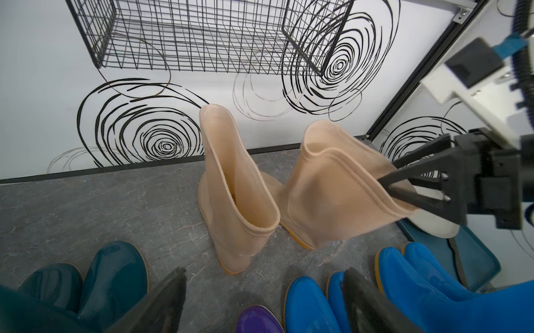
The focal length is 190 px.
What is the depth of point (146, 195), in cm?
42.8
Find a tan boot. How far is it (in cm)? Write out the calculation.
Location: (332, 200)
Edges: (310, 124), (356, 235)
Apparent size = sqrt((356 - 310)**2 + (235 - 124)**2) = 120 px
Actual size ~ 16.1 cm
Distance from the camera = focal length * actual size / apparent size = 190 * 16.1 / 120 = 25.5 cm
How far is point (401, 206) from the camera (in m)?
0.215
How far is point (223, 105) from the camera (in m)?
0.476
